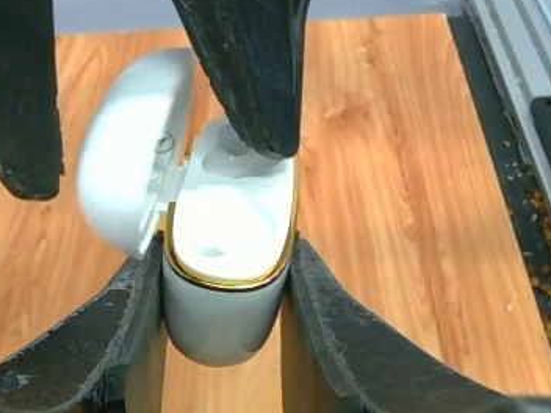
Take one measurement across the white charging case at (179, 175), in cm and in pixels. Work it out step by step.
True size ≈ 4.8 cm
Endpoints: (114, 83), (276, 311)
Size in the image = √((276 − 114)² + (311 − 83)²) = 280 px
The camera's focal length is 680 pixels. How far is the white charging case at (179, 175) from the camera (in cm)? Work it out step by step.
Depth = focal length × true size / size in the image = 680 × 4.8 / 280 = 11.7 cm
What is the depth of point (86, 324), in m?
0.10
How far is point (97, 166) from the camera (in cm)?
10.7
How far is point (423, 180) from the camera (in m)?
0.55
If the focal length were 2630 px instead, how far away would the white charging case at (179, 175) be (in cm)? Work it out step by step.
Depth = focal length × true size / size in the image = 2630 × 4.8 / 280 = 45.1 cm
